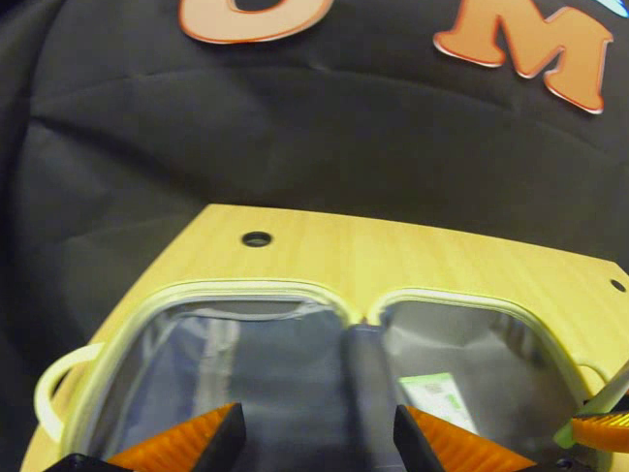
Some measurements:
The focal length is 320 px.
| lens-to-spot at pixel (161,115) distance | 508 mm |
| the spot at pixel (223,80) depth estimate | 472 mm |
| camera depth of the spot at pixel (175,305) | 291 mm |
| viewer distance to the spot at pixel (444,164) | 529 mm |
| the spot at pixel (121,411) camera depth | 189 mm |
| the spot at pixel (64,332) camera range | 578 mm |
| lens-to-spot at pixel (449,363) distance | 294 mm |
